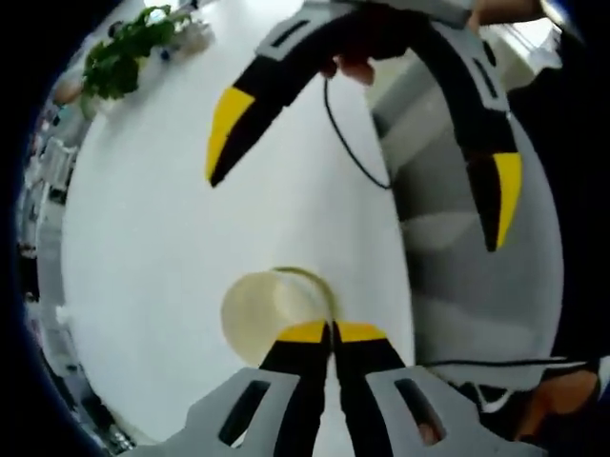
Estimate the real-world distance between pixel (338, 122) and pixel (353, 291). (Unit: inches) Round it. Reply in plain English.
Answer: The direct distance between pixel (338, 122) and pixel (353, 291) works out to 10 in.
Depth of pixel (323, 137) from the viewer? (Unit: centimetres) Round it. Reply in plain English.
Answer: Pixel (323, 137) sits 27 cm from the camera.
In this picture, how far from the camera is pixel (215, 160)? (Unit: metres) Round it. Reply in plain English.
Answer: The range from the camera to pixel (215, 160) is 0.09 m.
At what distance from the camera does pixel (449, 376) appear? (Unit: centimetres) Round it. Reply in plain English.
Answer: Pixel (449, 376) appears at a camera distance of 20 cm.
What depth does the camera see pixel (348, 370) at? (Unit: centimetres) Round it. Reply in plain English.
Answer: The estimated depth of pixel (348, 370) from the camera is 7 cm.
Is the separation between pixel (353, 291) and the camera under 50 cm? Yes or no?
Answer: Yes.
